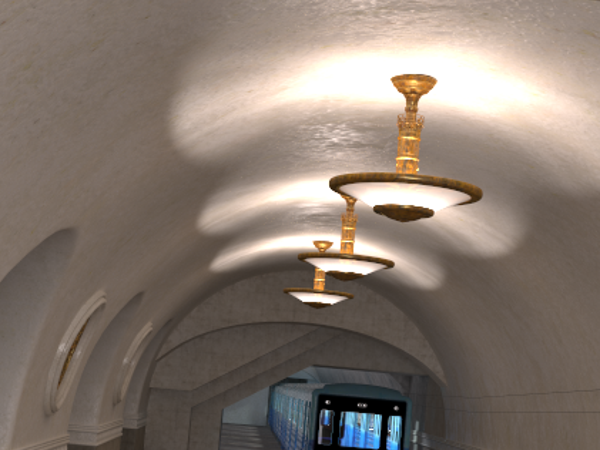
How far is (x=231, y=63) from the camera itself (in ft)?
23.7

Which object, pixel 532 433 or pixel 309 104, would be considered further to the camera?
pixel 532 433

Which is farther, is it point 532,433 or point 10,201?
point 532,433

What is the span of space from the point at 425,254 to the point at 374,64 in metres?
8.38

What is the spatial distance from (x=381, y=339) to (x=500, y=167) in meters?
12.4

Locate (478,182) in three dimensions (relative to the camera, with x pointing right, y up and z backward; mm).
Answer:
(1583, 372, -11281)

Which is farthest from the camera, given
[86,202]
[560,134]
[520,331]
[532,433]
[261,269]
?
[261,269]

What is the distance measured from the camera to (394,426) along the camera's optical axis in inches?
1059

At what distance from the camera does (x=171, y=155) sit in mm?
8910

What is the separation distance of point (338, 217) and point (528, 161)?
563 cm

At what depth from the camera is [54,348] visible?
10755 millimetres

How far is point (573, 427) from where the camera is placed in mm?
14251

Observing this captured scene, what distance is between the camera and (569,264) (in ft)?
38.5

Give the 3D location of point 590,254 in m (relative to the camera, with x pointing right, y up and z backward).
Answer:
(2.51, -0.25, -10.98)

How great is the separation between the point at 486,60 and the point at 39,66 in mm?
3317

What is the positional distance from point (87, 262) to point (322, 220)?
6.00 metres

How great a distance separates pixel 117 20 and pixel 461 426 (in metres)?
17.1

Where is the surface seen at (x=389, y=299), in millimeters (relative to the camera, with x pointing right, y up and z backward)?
(1591, -1330, -22435)

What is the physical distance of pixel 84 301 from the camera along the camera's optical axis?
1107cm

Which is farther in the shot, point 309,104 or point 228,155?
point 228,155

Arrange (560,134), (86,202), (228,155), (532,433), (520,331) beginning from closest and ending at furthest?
(86,202) → (560,134) → (228,155) → (520,331) → (532,433)

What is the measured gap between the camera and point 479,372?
19133mm

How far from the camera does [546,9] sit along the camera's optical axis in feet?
21.8
